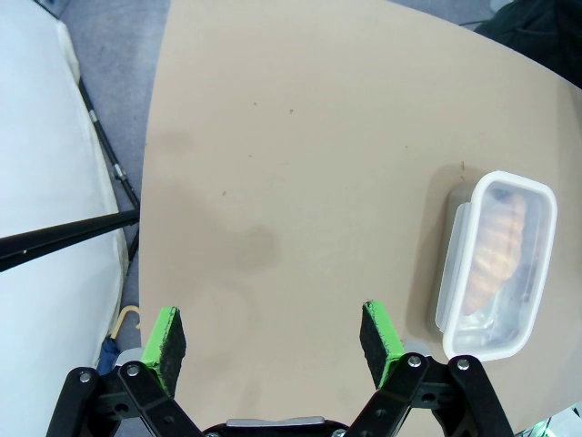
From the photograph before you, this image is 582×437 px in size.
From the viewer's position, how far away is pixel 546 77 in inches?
12.73

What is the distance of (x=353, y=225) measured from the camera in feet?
1.02

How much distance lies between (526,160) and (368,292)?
10.21 inches

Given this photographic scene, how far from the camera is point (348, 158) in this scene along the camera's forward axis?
0.995ft

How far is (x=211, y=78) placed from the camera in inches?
11.00

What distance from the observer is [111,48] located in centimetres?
106.7

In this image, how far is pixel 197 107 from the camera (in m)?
0.28

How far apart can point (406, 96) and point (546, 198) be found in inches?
7.23

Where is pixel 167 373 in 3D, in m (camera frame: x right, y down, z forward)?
(-0.044, 0.053, 0.104)

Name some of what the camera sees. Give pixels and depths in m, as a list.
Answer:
- croissant (498,243): 0.315 m

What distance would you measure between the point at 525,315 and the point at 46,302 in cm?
96.3

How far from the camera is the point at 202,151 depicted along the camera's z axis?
11.27 inches

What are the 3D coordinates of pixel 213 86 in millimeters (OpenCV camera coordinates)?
(-71, -125, 281)

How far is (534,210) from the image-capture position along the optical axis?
292mm

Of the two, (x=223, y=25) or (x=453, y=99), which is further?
(x=453, y=99)

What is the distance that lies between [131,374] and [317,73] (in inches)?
11.34

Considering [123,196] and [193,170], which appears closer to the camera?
[193,170]

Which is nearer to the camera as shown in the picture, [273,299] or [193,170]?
[193,170]
